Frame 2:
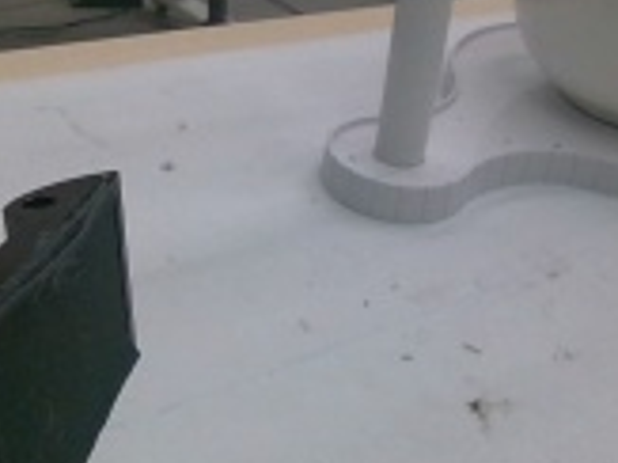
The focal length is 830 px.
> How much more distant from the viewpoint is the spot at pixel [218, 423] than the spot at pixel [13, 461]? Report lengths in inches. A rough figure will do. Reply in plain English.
6 inches.
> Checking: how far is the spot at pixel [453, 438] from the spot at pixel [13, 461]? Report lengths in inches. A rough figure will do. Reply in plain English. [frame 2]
Roughly 7 inches.
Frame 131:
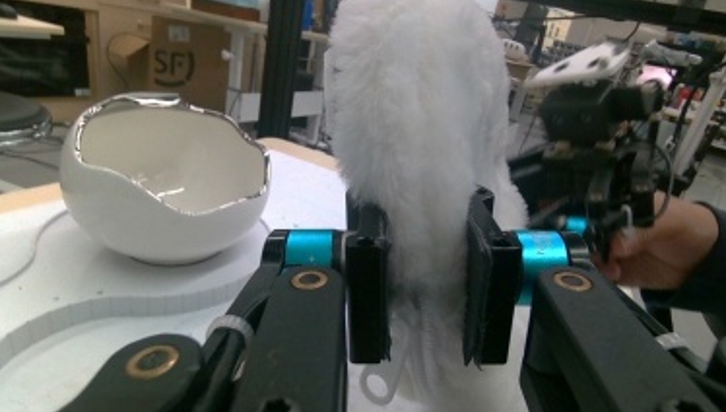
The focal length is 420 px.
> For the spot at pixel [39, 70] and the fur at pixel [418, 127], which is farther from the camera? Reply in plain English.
The spot at pixel [39, 70], by depth.
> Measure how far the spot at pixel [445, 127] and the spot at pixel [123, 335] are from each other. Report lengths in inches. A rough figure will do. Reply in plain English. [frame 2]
Somewhere around 10 inches.
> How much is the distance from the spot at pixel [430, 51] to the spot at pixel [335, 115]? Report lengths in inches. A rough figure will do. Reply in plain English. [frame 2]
3 inches or so.
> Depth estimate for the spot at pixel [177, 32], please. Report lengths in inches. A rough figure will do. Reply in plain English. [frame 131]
Somewhere near 88 inches.
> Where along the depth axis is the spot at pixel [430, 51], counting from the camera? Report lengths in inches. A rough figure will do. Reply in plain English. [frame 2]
About 11 inches from the camera.
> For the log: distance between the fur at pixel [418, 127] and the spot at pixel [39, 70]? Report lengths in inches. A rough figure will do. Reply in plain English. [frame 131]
About 105 inches, straight-line.
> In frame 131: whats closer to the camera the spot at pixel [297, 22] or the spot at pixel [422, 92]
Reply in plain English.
The spot at pixel [422, 92].
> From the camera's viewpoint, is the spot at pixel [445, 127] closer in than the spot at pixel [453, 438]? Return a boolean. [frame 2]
false
